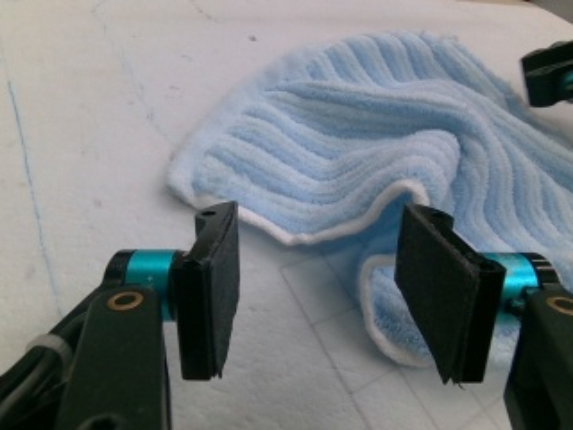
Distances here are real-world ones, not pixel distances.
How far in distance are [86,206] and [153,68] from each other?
103mm

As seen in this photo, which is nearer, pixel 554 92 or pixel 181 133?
pixel 181 133

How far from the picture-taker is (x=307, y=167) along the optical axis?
0.167 m

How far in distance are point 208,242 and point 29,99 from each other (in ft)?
0.482

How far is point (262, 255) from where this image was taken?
145mm

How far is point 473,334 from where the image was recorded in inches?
2.80

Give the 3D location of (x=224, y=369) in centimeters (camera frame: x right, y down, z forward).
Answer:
(-1.8, 4.6, 11.4)

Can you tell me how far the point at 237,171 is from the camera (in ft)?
0.531

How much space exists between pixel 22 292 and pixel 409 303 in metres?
0.110

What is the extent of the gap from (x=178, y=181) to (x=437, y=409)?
12.2 centimetres

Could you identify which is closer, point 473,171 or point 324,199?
point 324,199

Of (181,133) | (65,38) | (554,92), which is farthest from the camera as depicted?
(554,92)

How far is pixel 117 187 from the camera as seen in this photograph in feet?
0.491

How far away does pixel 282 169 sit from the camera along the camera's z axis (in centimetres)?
16.3

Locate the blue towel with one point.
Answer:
[401, 135]

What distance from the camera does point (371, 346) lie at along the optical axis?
0.131 m

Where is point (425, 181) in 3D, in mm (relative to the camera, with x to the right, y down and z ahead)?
(47, -11, 132)

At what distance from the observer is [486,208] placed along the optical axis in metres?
0.180
